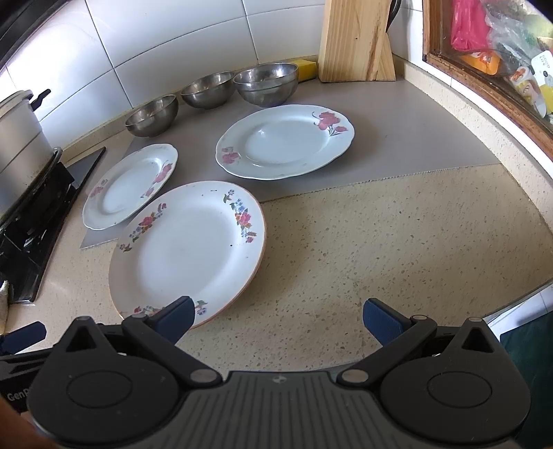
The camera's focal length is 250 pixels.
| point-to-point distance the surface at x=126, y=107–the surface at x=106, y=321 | 53.0 cm |
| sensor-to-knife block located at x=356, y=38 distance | 34.1 cm |
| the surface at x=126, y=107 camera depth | 48.9 cm |
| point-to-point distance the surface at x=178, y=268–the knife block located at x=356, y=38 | 46.9 cm |
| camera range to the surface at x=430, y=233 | 20.0 cm |
